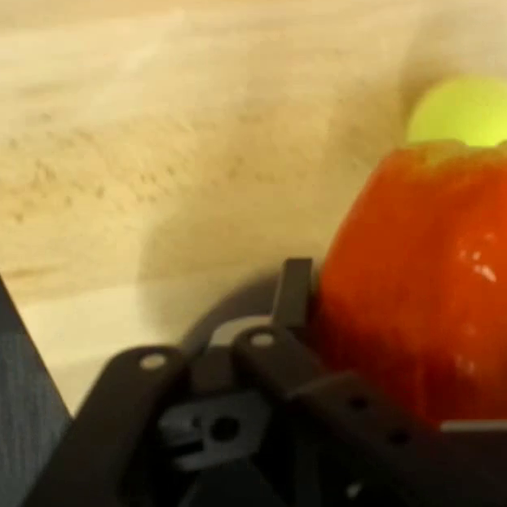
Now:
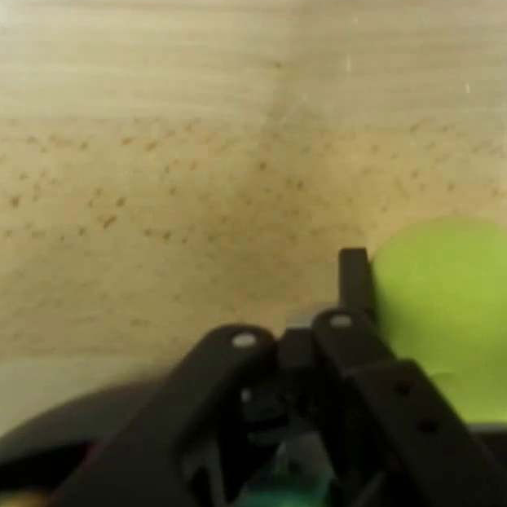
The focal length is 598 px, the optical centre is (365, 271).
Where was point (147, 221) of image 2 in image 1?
[258, 170]
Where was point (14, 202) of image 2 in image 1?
[168, 171]
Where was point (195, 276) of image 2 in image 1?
[292, 202]
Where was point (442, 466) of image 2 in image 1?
on the gripper
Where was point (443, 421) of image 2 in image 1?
on the gripper
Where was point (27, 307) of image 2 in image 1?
[182, 240]
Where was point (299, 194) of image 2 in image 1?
[357, 137]
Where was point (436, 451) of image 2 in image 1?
on the gripper
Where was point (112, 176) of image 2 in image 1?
[231, 143]
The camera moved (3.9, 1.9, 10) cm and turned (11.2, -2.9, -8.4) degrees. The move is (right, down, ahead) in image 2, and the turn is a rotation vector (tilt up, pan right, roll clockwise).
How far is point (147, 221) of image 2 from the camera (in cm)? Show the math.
Same point in image 1: (258, 170)
Lens distortion: small
With the camera's turn undone = (258, 170) rotated by (-11.2, 2.9, 8.4) degrees = (297, 276)
Disparity in x = 297 − 147 = 150 px
Pixels from centre = 297 − 365 = -68 px
Depth = (focal length × move right − pixels from centre × move ahead) ÷ disparity = (598 × 3.9 − (-68) × 10) ÷ 150 = (2332.2 − (-680)) ÷ 150 = 3012.2 ÷ 150 = 20.1 cm
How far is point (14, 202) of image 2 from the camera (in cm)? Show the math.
Same point in image 1: (168, 171)
Lens distortion: small
With the camera's turn undone = (168, 171) rotated by (-11.2, 2.9, 8.4) degrees = (212, 264)
Disparity in x = 212 − 14 = 198 px
Pixels from centre = 212 − 365 = -153 px
Depth = (focal length × move right − pixels from centre × move ahead) ÷ disparity = (598 × 3.9 − (-153) × 10) ÷ 198 = (2332.2 − (-1530)) ÷ 198 = 3862.2 ÷ 198 = 19.5 cm
